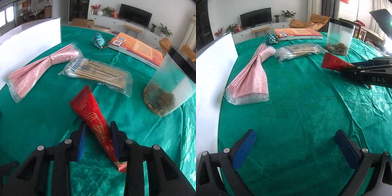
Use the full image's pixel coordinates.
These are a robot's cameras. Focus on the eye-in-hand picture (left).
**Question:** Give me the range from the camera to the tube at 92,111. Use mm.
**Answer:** It's about 111 millimeters away.

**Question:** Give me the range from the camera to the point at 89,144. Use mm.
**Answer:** It's about 117 millimeters away.

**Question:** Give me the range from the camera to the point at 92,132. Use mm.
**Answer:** It's about 128 millimeters away.

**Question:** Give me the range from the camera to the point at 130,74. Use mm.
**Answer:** It's about 190 millimeters away.

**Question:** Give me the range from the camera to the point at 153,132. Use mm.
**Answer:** It's about 137 millimeters away.

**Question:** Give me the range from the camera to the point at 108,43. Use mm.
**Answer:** It's about 274 millimeters away.

